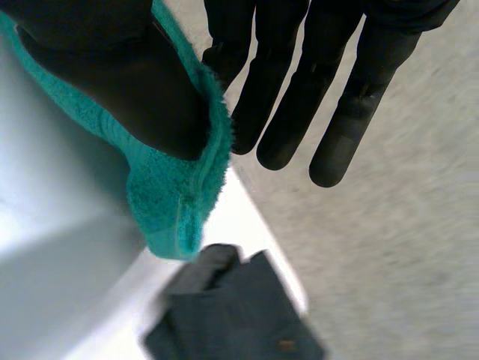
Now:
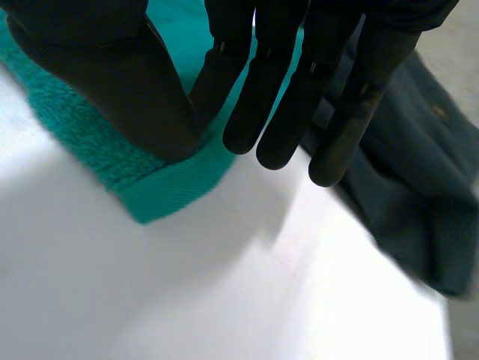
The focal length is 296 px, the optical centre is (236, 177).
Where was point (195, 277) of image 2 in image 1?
out of view
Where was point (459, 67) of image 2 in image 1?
[337, 259]
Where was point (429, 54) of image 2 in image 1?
[319, 243]
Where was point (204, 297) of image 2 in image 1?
out of view
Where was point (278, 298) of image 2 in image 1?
out of view
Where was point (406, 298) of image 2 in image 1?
out of view
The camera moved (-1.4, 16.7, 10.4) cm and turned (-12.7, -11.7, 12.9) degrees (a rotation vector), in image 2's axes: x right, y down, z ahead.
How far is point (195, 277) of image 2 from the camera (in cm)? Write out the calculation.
Match in image 1: out of view, so can't triangulate
Depth by eye ≈ 12.3 cm
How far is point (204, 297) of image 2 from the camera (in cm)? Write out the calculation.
Match in image 1: out of view, so can't triangulate
Depth by eye ≈ 12.1 cm
